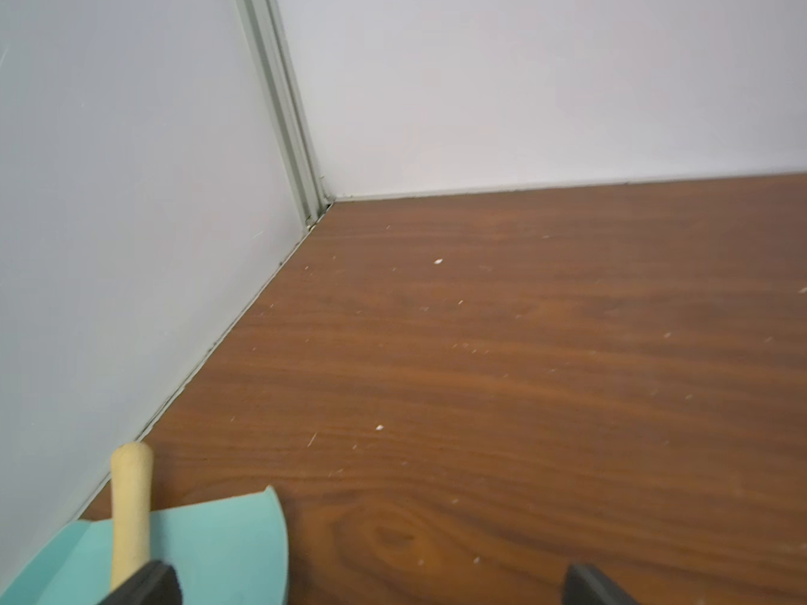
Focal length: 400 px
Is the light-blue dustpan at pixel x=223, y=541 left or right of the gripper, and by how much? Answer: Around 7.3 centimeters left.
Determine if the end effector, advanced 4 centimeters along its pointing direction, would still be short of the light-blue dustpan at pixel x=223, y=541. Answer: Yes.
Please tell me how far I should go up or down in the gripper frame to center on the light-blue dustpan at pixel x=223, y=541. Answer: Shift 9.0 centimeters down.
